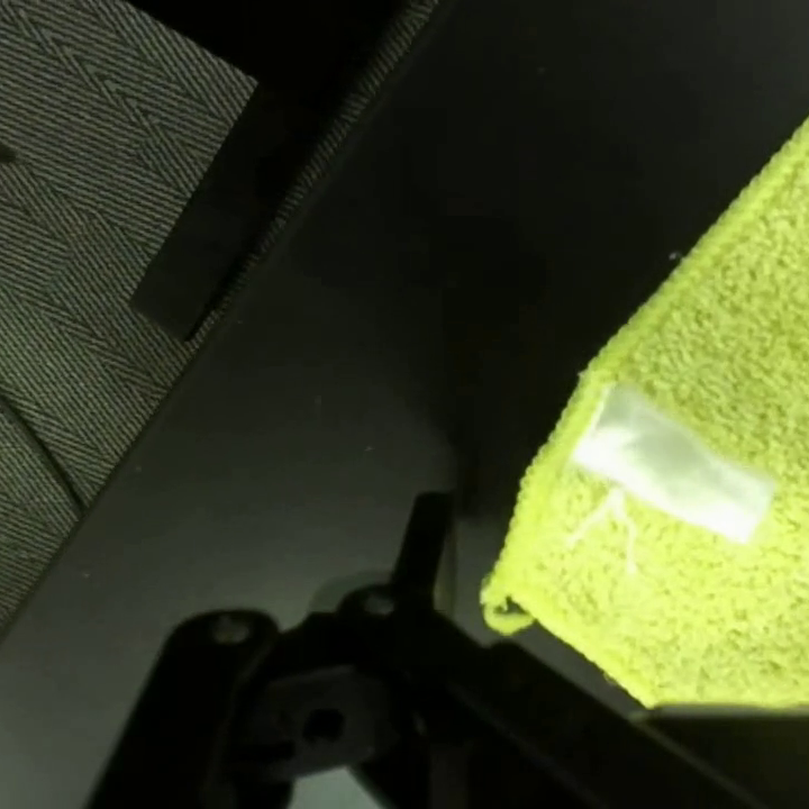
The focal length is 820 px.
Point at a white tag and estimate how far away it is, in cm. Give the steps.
Location: (676, 464)
Edge pixels: (593, 419), (763, 514)
Apparent span = sqrt((763 - 593)^2 + (514 - 419)^2) = 195 px
Actual span ≈ 3.9 cm
Distance = focal length * actual span / apparent span = 820 * 3.9 / 195 = 16.4 cm
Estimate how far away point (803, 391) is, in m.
0.16
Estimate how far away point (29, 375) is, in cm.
95.8
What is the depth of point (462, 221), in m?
0.16
